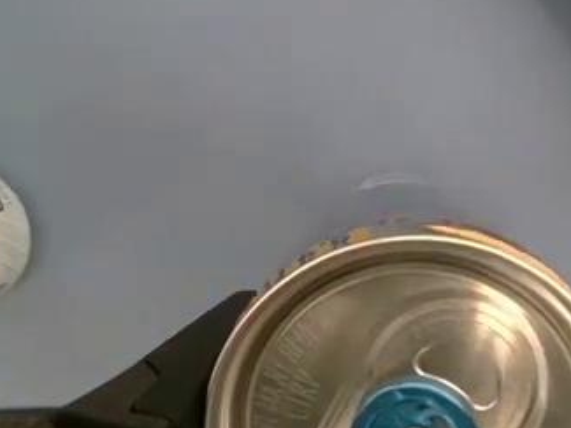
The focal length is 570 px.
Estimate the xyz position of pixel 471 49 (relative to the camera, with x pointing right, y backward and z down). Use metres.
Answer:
(0.070, -0.209, -0.062)

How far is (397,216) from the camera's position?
220 mm

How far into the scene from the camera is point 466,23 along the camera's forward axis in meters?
0.21

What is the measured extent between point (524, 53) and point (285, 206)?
108 mm

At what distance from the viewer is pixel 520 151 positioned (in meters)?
0.21

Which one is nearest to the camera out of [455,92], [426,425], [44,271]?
[426,425]

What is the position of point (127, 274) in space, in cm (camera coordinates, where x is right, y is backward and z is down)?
(-6.2, -23.8, 2.4)

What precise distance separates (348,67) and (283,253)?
0.08 m

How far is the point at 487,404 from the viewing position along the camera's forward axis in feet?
0.25

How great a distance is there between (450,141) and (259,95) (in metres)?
0.07

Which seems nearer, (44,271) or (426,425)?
(426,425)

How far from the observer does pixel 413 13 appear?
211 mm

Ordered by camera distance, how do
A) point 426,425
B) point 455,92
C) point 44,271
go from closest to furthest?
point 426,425
point 455,92
point 44,271

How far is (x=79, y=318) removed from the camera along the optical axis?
0.797 feet

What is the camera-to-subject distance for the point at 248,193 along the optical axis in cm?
22.8

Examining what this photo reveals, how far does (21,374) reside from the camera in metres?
0.25

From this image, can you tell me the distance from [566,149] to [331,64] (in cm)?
9.6

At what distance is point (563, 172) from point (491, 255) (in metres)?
0.16

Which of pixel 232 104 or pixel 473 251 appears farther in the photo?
pixel 232 104

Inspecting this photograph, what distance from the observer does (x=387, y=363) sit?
0.257ft

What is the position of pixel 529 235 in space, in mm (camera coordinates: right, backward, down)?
(95, -214, 9)
